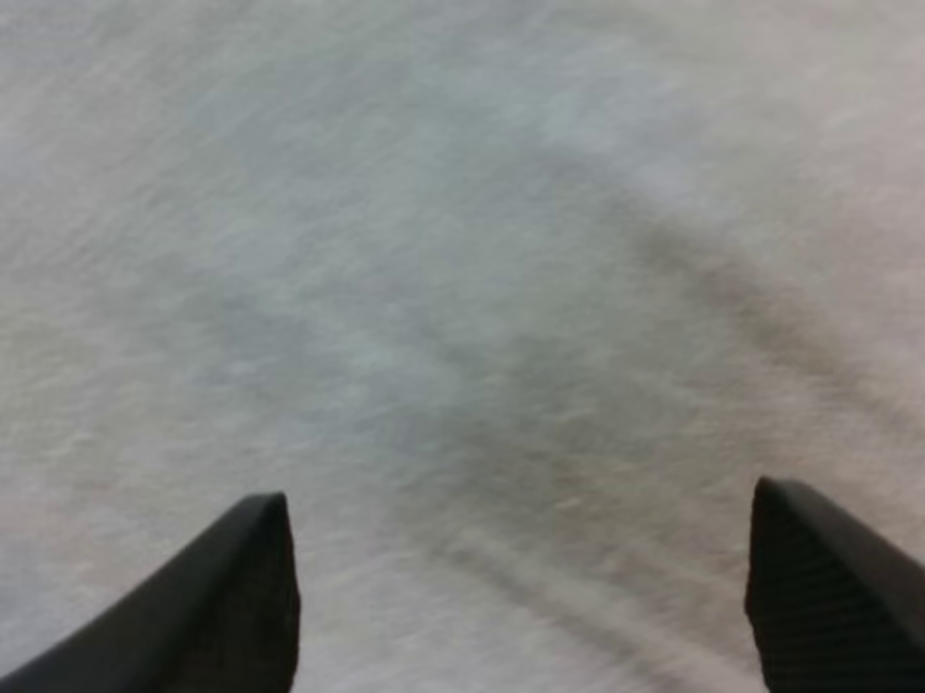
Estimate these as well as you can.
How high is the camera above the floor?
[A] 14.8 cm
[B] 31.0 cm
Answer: [B] 31.0 cm
